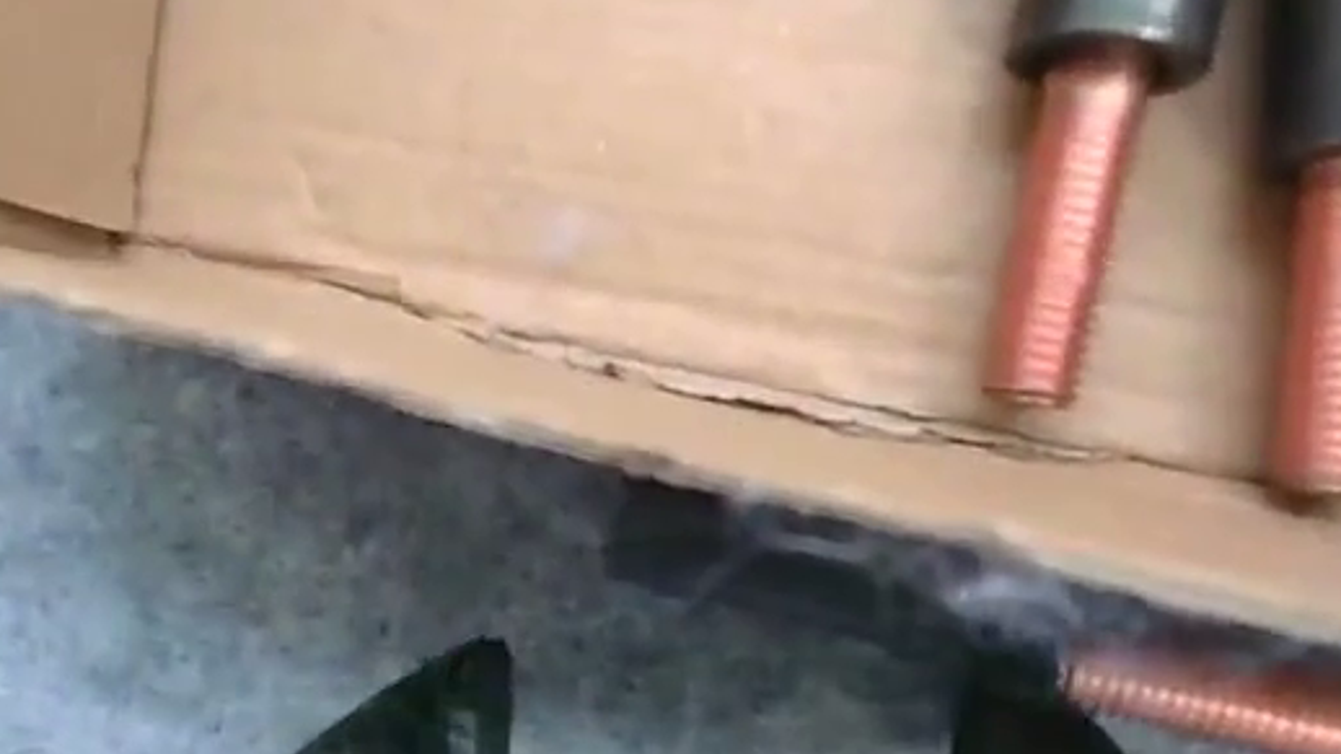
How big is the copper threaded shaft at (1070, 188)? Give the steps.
Real size ≈ 3.5 cm
Edge pixels: (1018, 402), (1106, 44)
Size in the image = sqrt((1106 - 1018)^2 + (402 - 44)^2) = 369 px
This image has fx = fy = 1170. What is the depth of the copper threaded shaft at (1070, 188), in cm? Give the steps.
Distance = focal length * real size / size in the image = 1170 * 3.5 / 369 = 11.1 cm
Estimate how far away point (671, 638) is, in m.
0.132
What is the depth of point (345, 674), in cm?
14.0
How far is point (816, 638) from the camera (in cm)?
12.9
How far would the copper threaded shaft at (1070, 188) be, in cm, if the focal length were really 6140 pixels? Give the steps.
Distance = focal length * real size / size in the image = 6140 * 3.5 / 369 = 58.2 cm
